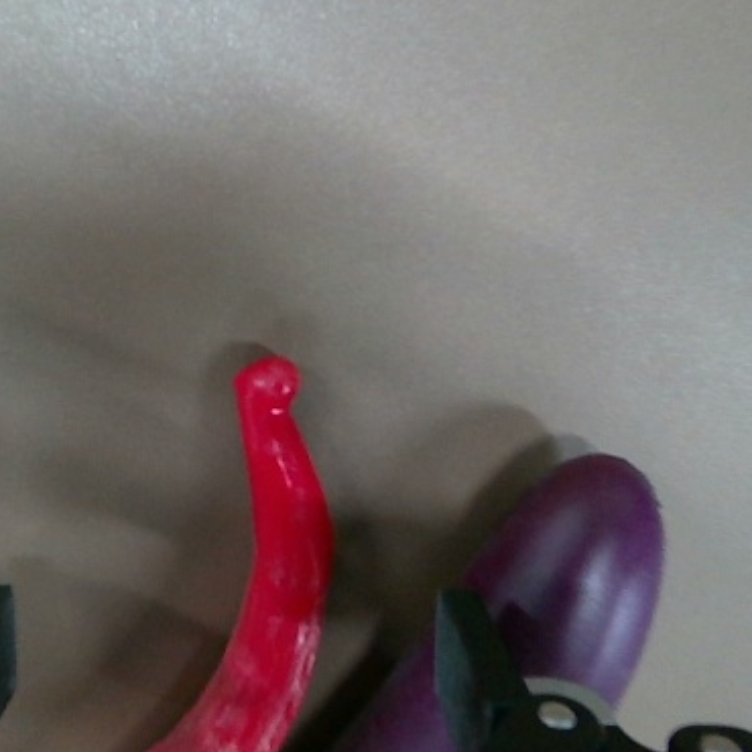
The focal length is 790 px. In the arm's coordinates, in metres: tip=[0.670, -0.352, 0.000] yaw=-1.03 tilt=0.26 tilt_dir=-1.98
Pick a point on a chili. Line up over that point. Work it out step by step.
Chili: at (275, 610)
Where the gripper would land: (227, 611)
Offset right in the image ≈ 0.009 m
Offset up in the image ≈ 0.004 m
Image right, in the arm's axes = (cos(yaw), sin(yaw)) = (cos(-1.03), sin(-1.03)) = (0.515, -0.857)
Image up, in the arm's axes = (-sin(yaw), cos(yaw)) = (0.857, 0.515)
Move = offset right * image right + offset up * image up = 0.009 * (0.515, -0.857) + 0.004 * (0.857, 0.515) = (0.008, -0.006) m
New position = tip + move = (0.670, -0.352) + (0.008, -0.006) = (0.678, -0.358) m
Distance to move = sqrt(0.008^2 + (-0.006)^2) = 0.010 m
Lined up before the move (within 0.02 m)? 0.010 < 0.02, so yes
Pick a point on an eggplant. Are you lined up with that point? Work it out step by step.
Eggplant: at (572, 566)
Where the gripper would land: (227, 611)
Offset right in the image ≈ 0.064 m
Offset up in the image ≈ 0.017 m
Image right, in the arm's axes = (cos(yaw), sin(yaw)) = (cos(-1.03), sin(-1.03)) = (0.515, -0.857)
Image up, in the arm's axes = (-sin(yaw), cos(yaw)) = (0.857, 0.515)
Move = offset right * image right + offset up * image up = 0.064 * (0.515, -0.857) + 0.017 * (0.857, 0.515) = (0.048, -0.046) m
New position = tip + move = (0.670, -0.352) + (0.048, -0.046) = (0.718, -0.398) m
Distance to move = sqrt(0.048^2 + (-0.046)^2) = 0.066 m
Lined up (within 0.02 m)? 0.066 >= 0.02, so no
